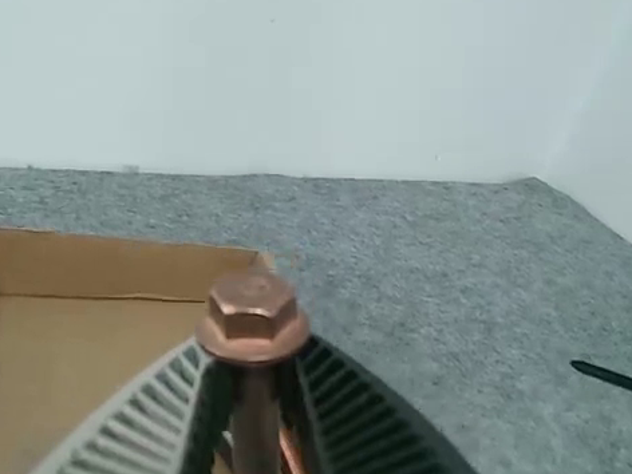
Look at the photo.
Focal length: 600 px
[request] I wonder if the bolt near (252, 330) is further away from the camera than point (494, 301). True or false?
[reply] false
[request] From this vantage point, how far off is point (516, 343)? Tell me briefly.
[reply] Looks like 0.359 metres.
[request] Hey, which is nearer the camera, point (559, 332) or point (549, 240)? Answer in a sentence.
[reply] It's point (559, 332).
